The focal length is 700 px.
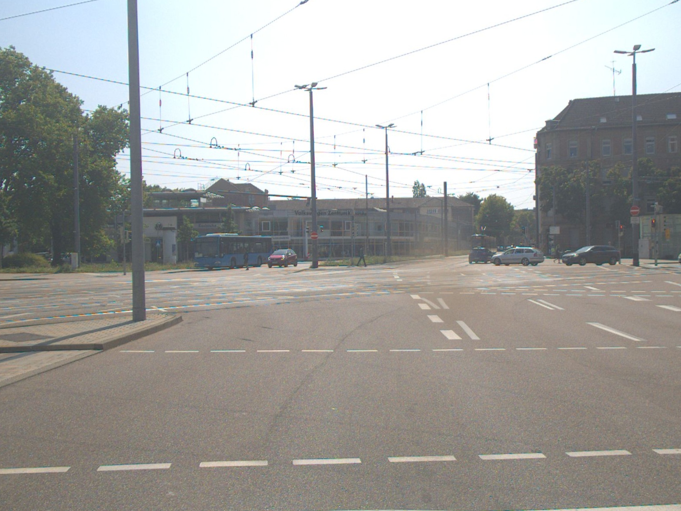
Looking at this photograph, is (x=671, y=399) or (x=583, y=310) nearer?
(x=671, y=399)

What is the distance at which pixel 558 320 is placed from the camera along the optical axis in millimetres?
15350

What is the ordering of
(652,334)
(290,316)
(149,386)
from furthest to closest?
(290,316) > (652,334) > (149,386)

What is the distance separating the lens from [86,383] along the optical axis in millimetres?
8282

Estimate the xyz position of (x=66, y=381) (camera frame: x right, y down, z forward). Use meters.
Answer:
(-3.22, 1.41, 8.32)

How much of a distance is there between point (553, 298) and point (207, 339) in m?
12.8

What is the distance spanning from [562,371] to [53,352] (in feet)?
24.1

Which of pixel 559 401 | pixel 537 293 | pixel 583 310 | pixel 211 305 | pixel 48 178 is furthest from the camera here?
pixel 48 178

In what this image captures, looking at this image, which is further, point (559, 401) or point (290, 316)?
point (290, 316)

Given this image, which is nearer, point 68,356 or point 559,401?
point 559,401

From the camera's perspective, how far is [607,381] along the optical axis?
27.7 feet

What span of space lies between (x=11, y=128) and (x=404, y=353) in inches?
2375

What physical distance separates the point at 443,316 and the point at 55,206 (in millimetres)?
61027

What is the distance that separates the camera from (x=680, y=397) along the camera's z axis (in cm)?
741

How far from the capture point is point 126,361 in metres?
9.89

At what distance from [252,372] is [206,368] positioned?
77 centimetres

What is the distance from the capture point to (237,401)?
7245 mm

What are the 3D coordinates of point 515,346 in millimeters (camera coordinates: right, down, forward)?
(2883, 1435, 11433)

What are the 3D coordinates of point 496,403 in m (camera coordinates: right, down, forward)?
(1.57, 1.42, 7.00)

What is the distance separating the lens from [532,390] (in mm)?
7780

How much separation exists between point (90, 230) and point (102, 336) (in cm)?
7110

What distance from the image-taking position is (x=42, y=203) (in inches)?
2540

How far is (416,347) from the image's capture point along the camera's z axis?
37.5 ft
